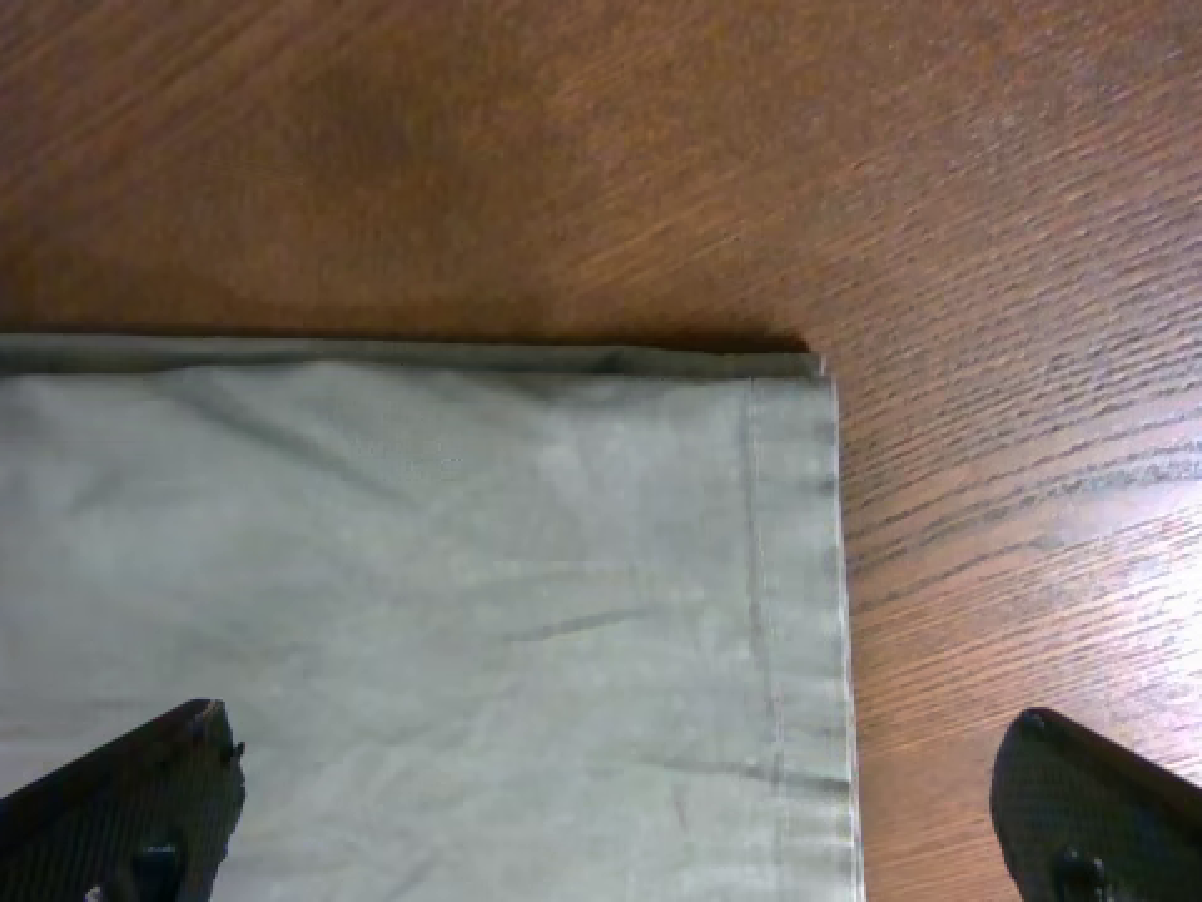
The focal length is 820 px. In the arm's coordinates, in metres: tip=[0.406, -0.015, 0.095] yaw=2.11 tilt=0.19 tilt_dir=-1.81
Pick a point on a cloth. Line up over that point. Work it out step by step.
Cloth: at (464, 552)
Spot straight below the gripper: (678, 467)
Gap right in the image ≈ -0.055 m
Gap up in the image ≈ -0.027 m
Image right, in the arm's axes = (cos(yaw), sin(yaw)) = (cos(2.11), sin(2.11)) = (-0.513, 0.858)
Image up, in the arm's axes = (-sin(yaw), cos(yaw)) = (-0.858, -0.513)
Move = gap right * image right + gap up * image up = -0.055 * (-0.513, 0.858) + (-0.027) * (-0.858, -0.513) = (0.051, -0.033) m
Target = tip + move = (0.406, -0.015) + (0.051, -0.033) = (0.457, -0.048) m
Length of the move = sqrt(0.051^2 + (-0.033)^2) = 0.061 m
Lined up before the move (within 0.02 m)? 0.061 >= 0.02, so no
